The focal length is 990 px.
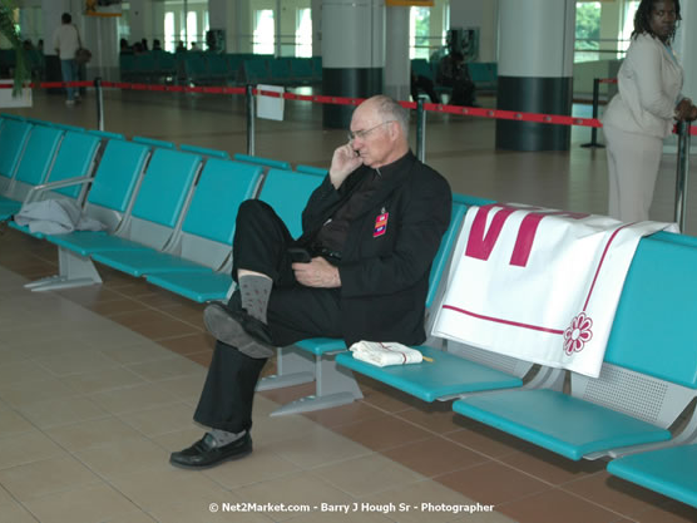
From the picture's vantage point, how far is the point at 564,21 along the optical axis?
11892 millimetres

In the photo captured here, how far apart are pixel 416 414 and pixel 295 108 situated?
53.2ft

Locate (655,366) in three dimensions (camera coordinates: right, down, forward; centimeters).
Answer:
(88, 30, 285)

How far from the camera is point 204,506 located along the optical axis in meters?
3.04

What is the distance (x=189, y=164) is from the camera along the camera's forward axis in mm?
5247

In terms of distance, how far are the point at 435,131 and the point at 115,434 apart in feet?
40.2

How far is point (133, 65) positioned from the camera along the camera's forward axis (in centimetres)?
2735

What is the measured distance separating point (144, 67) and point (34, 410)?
2447 cm

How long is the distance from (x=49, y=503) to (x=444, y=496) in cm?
122

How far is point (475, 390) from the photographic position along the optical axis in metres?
3.06

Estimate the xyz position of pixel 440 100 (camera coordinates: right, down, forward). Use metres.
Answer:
(1.88, -3.27, 20.22)

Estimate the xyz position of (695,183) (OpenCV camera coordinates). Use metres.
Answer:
(3.33, -0.75, 9.53)

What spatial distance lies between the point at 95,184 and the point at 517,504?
3.79 meters

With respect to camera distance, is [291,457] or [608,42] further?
[608,42]

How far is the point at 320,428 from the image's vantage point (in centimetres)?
372

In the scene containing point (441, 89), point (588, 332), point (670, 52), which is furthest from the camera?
point (441, 89)

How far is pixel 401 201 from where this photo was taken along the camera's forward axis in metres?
3.52

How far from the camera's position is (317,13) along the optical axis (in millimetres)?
27927

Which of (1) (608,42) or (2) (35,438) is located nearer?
(2) (35,438)

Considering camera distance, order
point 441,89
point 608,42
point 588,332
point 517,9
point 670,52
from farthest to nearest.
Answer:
point 608,42 → point 441,89 → point 517,9 → point 670,52 → point 588,332

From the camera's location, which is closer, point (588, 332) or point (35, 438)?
point (588, 332)

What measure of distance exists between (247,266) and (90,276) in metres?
2.81

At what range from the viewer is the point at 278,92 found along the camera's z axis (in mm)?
6675
